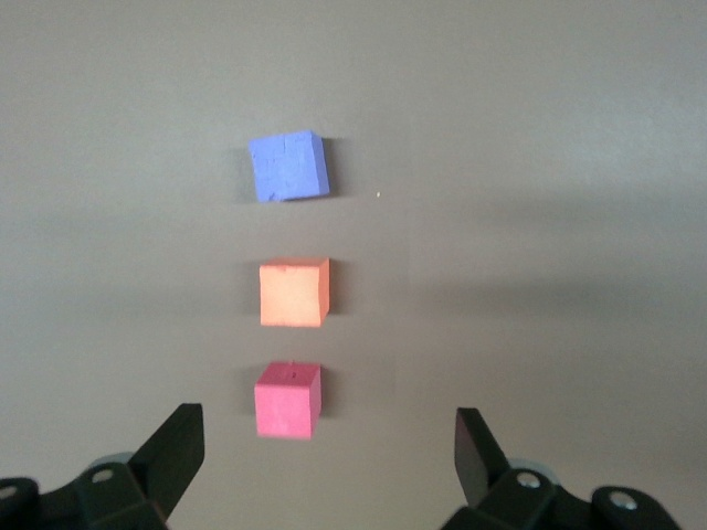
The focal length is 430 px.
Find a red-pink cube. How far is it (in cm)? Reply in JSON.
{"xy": [288, 389], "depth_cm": 44.8}
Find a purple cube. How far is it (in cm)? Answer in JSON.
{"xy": [288, 160], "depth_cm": 39.8}
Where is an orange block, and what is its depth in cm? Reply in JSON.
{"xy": [293, 282], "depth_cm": 41.9}
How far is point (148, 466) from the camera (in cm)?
11.4
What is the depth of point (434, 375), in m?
0.489
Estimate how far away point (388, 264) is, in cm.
46.7
